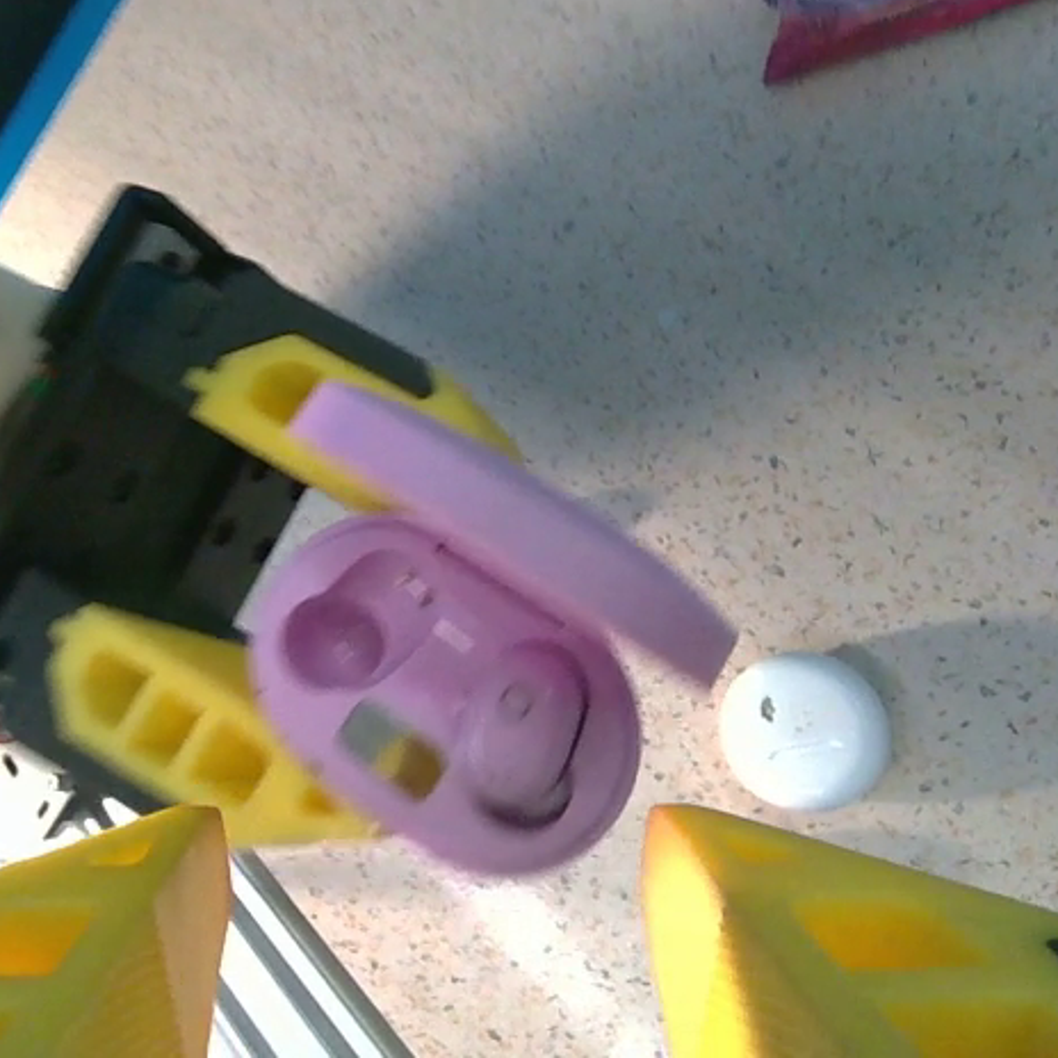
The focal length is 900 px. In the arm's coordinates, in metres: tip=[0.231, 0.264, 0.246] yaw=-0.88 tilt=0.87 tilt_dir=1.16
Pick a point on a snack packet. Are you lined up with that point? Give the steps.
Snack packet: at (844, 10)
Where the gripper would land if it went straight down: (537, 837)
Gap right in the picture ≈ 0.061 m
Gap up in the picture ≈ 0.266 m
Picture right, in the arm's axes = (cos(yaw), sin(yaw)) = (cos(-0.88), sin(-0.88)) = (0.637, -0.771)
Picture up, in the arm's axes = (-sin(yaw), cos(yaw)) = (0.771, 0.637)
Move = gap right × picture right + gap up × picture up = 0.061 × (0.637, -0.771) + 0.266 × (0.771, 0.637) = (0.244, 0.122) m
New position = tip + move = (0.231, 0.264) + (0.244, 0.122) = (0.475, 0.386) m
Length of the move = √(0.244² + 0.122²) = 0.273 m
Lined up (within 0.02 m)? 0.273 ≥ 0.02, so no
